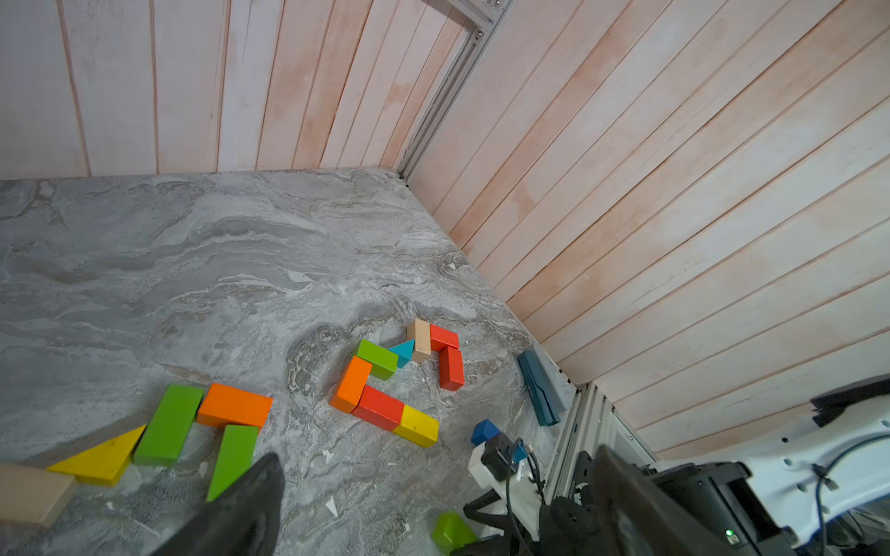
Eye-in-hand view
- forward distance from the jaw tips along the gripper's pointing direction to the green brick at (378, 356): 28.5 centimeters.
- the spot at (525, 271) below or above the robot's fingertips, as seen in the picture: Above.
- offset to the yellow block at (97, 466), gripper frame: Left by 26.5 centimeters, down by 14.0 centimeters, forward by 9.4 centimeters.
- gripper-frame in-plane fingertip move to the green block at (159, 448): Left by 23.7 centimeters, down by 14.9 centimeters.
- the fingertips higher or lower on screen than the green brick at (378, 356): Lower.
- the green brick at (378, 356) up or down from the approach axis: Down.
